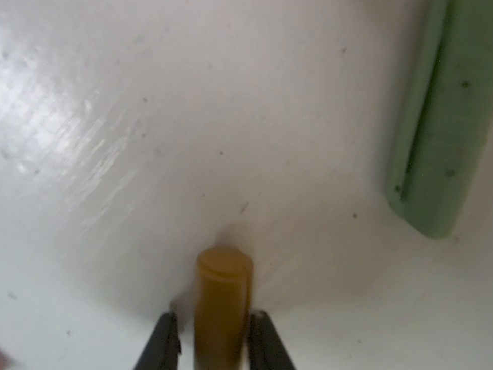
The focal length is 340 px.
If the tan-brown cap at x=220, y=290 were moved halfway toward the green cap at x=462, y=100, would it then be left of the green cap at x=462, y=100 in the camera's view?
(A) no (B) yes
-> (B)
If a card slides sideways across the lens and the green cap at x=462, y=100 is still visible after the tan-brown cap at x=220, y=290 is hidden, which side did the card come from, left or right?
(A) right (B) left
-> (B)
